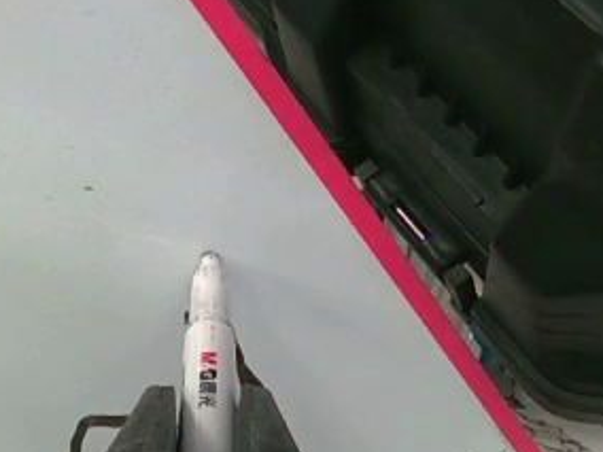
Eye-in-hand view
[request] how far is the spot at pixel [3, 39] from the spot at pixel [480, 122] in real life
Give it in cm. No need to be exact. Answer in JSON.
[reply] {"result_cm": 12}
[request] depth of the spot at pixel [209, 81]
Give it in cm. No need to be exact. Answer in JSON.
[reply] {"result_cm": 17}
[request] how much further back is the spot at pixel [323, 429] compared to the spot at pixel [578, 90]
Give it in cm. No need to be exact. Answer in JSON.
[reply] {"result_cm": 4}
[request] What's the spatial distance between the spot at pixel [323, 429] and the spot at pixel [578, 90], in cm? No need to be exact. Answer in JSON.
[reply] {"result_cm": 10}
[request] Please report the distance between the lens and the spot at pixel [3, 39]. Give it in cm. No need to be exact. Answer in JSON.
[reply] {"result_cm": 15}
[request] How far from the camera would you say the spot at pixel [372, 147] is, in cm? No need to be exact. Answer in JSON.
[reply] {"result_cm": 27}
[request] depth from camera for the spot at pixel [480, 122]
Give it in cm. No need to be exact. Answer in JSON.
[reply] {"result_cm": 22}
